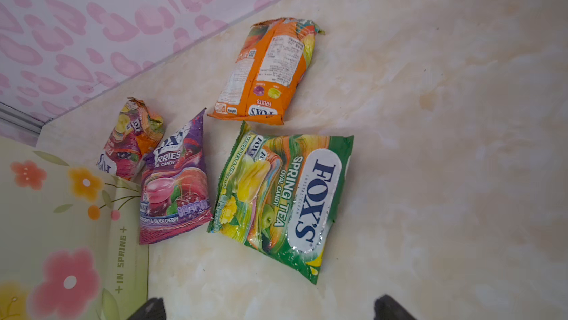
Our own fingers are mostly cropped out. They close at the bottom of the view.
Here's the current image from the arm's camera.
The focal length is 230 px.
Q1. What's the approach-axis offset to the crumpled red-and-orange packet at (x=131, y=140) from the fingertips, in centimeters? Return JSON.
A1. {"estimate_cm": 28.3}

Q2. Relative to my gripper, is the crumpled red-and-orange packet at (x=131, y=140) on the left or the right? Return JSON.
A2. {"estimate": "left"}

